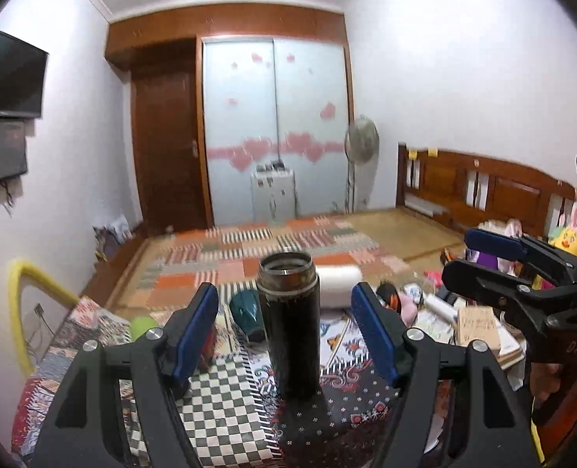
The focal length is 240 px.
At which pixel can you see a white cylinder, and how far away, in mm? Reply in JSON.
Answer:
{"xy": [337, 285], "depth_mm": 430}

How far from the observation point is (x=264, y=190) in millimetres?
1942

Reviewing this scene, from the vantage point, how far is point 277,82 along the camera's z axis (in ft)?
6.429

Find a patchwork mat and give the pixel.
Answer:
(285, 246)

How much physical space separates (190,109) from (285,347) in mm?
2832

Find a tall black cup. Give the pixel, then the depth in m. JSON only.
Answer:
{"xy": [291, 324], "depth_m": 0.221}

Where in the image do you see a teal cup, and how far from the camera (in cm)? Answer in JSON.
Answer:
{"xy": [248, 309], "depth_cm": 38.6}

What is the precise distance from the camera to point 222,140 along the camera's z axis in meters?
2.054

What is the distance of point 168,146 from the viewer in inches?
95.10

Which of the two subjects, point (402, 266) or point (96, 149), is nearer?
point (402, 266)

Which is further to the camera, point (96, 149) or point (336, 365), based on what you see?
point (96, 149)

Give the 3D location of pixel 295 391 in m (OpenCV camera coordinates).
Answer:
(0.010, 0.204, 0.262)

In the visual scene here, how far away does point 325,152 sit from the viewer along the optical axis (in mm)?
2322

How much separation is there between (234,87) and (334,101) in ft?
3.311

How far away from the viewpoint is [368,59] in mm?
1713

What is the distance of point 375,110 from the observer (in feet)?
6.155

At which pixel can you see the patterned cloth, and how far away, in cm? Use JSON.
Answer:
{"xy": [227, 394], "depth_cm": 27.7}

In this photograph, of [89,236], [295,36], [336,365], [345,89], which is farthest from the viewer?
[345,89]

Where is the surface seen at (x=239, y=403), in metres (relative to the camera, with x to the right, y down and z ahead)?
(-0.065, 0.233, 0.262)

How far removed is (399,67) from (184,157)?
240.1 cm

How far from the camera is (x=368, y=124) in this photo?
180.2cm

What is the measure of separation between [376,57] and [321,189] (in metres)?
1.460
